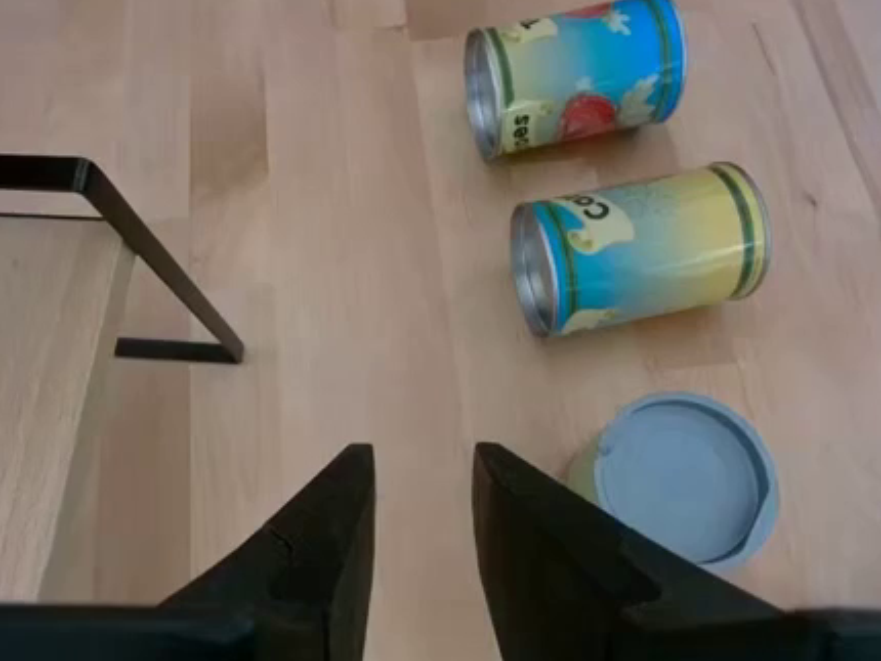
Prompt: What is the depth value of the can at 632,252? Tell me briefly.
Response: Approximately 29.2 centimeters.

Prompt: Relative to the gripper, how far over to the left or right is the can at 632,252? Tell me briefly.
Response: My estimate is 11.0 centimeters right.

